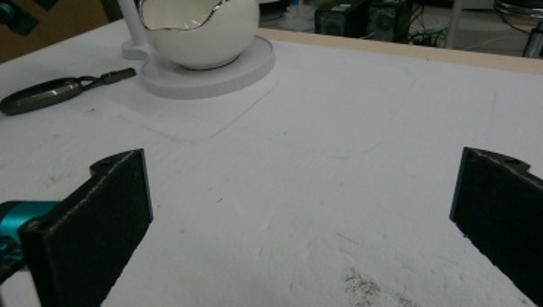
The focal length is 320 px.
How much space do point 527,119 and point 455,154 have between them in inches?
3.21

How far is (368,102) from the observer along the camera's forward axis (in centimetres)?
30.7

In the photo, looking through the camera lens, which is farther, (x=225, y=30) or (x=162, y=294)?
(x=225, y=30)

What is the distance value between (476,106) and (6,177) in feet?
1.361

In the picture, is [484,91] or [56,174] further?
[484,91]

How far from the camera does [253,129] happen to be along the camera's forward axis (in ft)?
0.952

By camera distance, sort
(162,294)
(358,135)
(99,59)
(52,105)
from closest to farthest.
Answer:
(162,294), (358,135), (52,105), (99,59)

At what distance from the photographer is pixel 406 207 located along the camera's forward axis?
20.5 cm

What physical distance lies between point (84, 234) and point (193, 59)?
311mm

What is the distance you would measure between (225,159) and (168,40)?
6.10 inches

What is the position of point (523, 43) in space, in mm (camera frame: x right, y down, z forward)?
(1594, -700, 2028)

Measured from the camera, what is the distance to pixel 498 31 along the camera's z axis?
2.215m

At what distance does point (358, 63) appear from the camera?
37.4cm

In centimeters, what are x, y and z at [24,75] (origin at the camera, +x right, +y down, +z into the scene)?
(-36.8, -11.6, 46.4)

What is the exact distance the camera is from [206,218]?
0.214 m

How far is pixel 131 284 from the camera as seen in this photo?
181 millimetres

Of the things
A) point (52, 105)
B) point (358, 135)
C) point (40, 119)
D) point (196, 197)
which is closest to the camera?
point (196, 197)

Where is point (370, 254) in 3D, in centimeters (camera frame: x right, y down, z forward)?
(5.5, 5.7, 18.1)

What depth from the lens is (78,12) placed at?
127.4 centimetres

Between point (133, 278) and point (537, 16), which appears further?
point (537, 16)

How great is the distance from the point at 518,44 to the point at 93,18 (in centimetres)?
242.6

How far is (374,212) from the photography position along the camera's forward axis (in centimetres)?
20.4

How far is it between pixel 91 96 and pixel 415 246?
38.0 cm
